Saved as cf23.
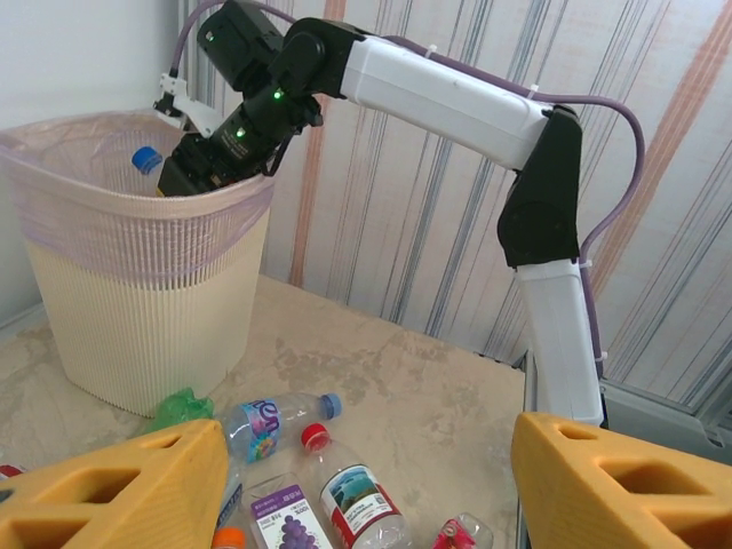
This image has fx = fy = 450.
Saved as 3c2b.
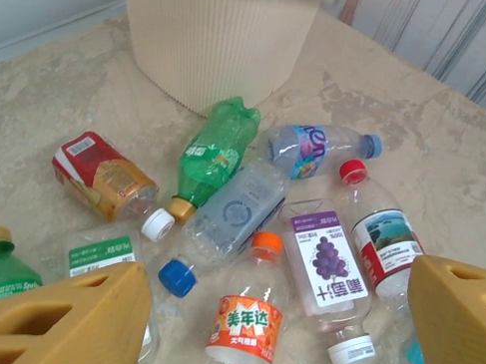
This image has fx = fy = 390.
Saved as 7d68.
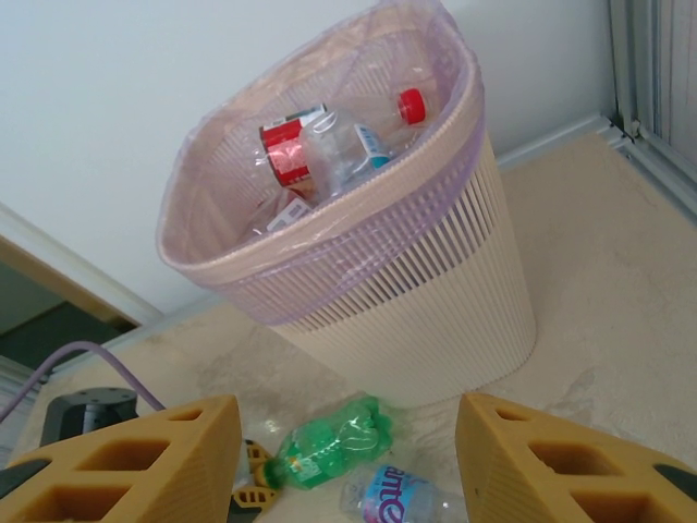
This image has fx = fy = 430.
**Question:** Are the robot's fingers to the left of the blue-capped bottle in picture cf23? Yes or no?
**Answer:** No

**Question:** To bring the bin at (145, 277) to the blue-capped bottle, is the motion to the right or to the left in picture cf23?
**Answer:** Right

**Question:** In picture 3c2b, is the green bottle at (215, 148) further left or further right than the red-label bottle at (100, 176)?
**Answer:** Right

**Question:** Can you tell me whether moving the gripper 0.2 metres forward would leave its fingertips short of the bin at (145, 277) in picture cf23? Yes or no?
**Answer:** Yes

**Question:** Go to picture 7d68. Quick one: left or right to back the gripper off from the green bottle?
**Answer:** Right

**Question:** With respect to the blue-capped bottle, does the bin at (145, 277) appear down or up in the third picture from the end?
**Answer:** Up

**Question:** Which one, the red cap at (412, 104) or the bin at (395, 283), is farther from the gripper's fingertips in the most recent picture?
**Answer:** The red cap

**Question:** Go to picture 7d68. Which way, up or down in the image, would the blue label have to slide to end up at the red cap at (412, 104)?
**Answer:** Up

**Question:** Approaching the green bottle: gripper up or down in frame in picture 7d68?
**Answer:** Down

